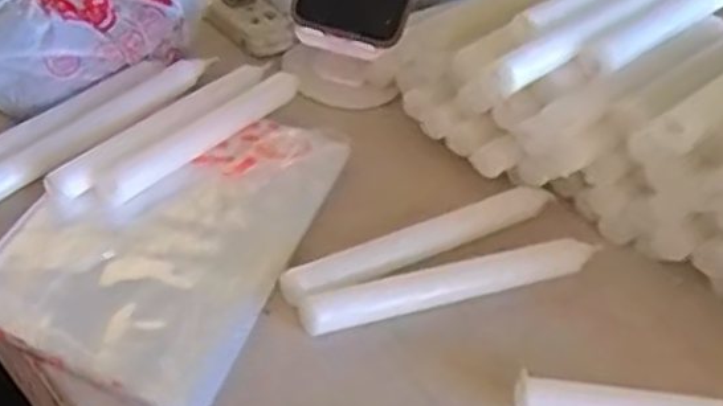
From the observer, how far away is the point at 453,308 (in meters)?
0.528

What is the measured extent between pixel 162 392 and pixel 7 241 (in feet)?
0.460

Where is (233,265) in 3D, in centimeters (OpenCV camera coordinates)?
(-7.8, 3.8, 51.5)

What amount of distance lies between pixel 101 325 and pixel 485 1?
43.0cm

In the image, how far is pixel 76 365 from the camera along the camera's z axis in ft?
1.428

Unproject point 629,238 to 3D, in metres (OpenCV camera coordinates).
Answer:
(0.167, 0.023, 0.611)

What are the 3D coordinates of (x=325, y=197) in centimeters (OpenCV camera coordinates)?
(-2.7, -0.4, 58.0)

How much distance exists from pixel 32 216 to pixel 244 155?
0.509 feet

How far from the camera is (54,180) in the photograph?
524 mm

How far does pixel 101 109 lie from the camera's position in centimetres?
57.1

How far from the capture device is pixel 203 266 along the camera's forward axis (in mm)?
509

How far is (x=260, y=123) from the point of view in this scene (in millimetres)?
621

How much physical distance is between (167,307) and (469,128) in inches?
10.25

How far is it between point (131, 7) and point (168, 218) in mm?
181

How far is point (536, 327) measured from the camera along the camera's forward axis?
53.5cm

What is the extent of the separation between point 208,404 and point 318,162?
0.692 feet

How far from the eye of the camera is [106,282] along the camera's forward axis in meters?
0.478

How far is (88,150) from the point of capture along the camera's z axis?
1.801ft
